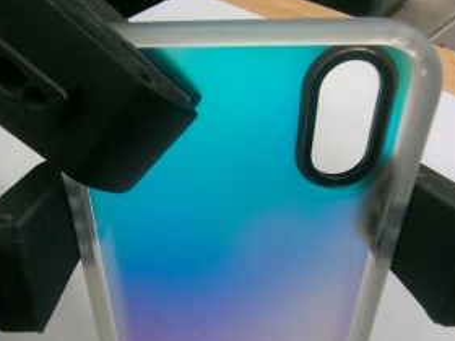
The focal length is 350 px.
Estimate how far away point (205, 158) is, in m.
0.07
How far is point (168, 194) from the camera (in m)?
0.07
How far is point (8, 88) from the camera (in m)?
0.06
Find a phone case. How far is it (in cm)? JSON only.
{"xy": [236, 254], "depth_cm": 8.0}
